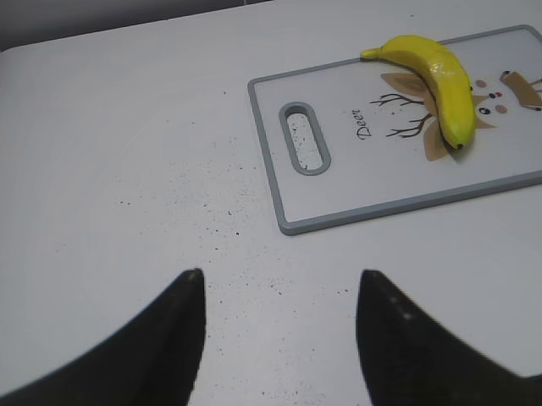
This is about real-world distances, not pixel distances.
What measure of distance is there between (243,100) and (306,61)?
0.099m

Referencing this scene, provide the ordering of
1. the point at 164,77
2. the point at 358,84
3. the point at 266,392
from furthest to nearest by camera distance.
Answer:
the point at 164,77 → the point at 358,84 → the point at 266,392

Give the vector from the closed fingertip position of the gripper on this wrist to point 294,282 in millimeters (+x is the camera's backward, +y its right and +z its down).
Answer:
(-231, 15, 46)

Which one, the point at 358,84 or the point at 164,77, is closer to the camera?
the point at 358,84

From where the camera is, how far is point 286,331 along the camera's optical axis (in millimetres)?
328

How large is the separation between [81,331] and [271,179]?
0.698ft

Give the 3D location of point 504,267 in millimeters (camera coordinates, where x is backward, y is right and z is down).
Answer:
(-341, 188, 63)

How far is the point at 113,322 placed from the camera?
0.347 meters

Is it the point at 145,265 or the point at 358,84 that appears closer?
the point at 145,265

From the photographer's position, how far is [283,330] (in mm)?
329

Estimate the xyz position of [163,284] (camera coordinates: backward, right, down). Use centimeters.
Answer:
(-36.3, -9.6, 8.2)

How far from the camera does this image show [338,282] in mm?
348

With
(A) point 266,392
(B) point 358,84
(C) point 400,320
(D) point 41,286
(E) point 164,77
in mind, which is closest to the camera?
(C) point 400,320

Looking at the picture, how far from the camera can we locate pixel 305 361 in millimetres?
314

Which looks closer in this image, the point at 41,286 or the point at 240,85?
the point at 41,286

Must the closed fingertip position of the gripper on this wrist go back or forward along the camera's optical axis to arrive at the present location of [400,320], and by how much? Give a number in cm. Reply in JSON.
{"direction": "back", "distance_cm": 3.2}

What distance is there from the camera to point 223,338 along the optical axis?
330 millimetres

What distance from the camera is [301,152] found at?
0.434 meters

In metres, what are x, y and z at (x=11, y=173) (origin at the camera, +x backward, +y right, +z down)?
(-0.459, -0.287, -0.019)

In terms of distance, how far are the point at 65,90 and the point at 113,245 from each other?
25.7cm

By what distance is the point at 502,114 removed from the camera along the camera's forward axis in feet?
1.408

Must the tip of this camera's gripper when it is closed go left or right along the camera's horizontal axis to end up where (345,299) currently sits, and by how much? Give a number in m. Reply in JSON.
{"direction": "right", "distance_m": 0.057}

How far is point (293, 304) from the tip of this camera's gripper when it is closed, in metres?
0.229

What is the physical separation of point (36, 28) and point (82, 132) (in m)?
0.260

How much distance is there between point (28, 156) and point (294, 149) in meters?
0.300

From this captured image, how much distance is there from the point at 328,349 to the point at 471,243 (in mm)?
153

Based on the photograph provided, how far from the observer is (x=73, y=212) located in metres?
0.419
